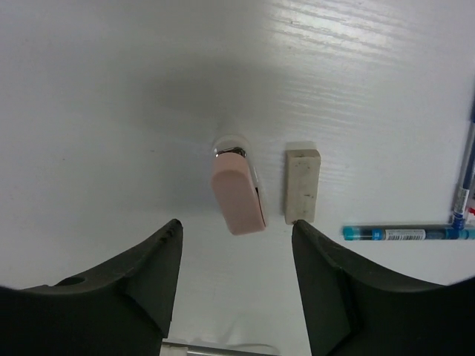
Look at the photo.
[request] What is the Euclidean distance from the gripper fingertips to the blue pen at (461, 196)? No need to be exact. Write numbers in words.
[reply] seventeen centimetres
